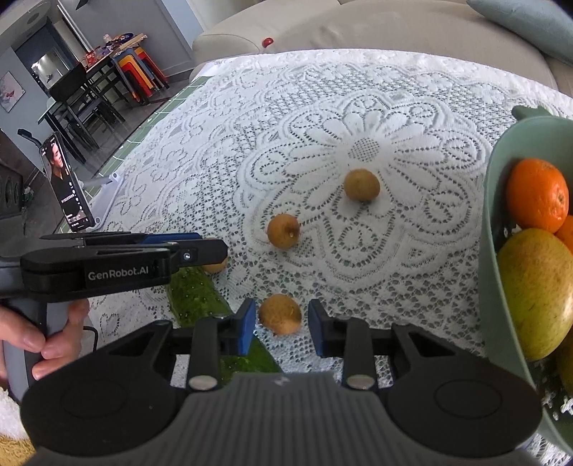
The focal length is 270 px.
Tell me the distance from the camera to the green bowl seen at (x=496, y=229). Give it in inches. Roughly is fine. 5
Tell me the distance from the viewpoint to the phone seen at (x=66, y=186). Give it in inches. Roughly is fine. 11
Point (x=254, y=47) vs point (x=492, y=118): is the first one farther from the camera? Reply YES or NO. YES
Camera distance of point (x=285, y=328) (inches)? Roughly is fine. 5
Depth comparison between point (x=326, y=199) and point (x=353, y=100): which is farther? point (x=353, y=100)
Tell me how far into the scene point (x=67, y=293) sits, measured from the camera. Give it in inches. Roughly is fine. 4
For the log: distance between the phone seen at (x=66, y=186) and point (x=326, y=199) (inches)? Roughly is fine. 14
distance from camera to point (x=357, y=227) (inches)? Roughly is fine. 8
